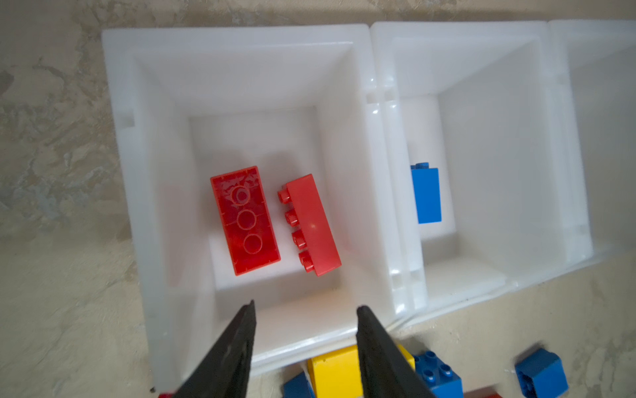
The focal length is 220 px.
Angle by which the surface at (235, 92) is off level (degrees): 87
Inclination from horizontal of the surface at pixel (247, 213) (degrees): 3
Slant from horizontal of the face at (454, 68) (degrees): 90
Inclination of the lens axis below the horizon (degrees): 76
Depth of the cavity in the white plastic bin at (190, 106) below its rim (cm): 7.4
